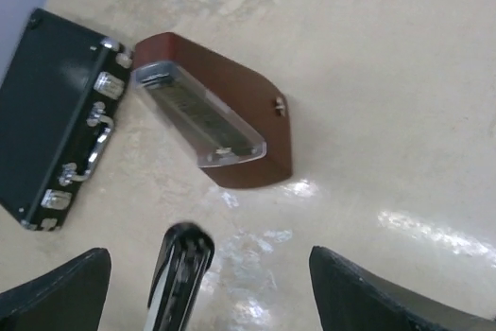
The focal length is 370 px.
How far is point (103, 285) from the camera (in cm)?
14.3
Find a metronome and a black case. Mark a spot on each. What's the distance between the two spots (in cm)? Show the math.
Metronome: at (221, 105), depth ≈ 30.4 cm
Black case: at (47, 132), depth ≈ 53.0 cm
Difference in the image plane ≈ 24.4 cm
Depth difference = 53.0 - 30.4 = 22.6 cm
Total distance = √(difference in the image plane² + depth difference²) = √(24.4² + 22.6²) = 33.3 cm
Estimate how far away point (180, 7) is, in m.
0.517
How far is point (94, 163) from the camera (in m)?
0.549
